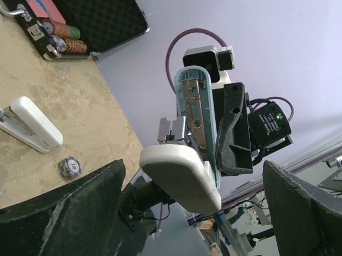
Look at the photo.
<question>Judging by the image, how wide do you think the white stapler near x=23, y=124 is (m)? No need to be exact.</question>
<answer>0.06 meters</answer>
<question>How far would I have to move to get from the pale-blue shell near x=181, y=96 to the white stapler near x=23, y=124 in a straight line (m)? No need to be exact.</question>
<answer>0.32 meters</answer>
